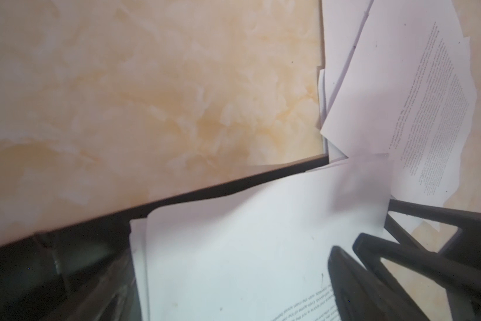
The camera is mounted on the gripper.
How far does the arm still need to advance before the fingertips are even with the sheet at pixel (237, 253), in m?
Roughly 0.02 m.

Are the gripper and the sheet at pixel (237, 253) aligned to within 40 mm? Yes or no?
Yes

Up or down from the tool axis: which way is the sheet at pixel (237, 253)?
Down.

